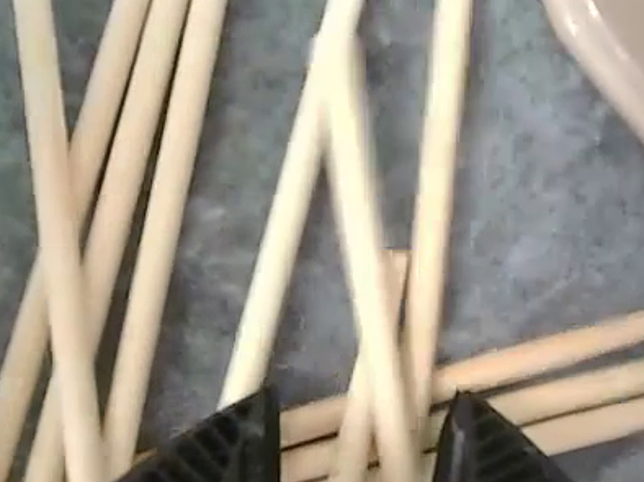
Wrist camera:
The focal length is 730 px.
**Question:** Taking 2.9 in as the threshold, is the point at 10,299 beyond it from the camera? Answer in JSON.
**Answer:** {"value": true}

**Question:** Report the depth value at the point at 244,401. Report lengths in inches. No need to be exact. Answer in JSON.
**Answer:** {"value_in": 5}

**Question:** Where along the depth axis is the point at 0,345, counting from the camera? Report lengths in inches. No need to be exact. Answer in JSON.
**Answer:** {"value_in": 5}

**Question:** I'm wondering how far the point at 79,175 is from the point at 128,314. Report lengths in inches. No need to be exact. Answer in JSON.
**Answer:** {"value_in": 1}

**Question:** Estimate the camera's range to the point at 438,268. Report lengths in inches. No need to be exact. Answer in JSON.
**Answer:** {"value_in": 5}

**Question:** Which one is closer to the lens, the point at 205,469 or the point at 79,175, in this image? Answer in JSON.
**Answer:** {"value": "point at 205,469"}

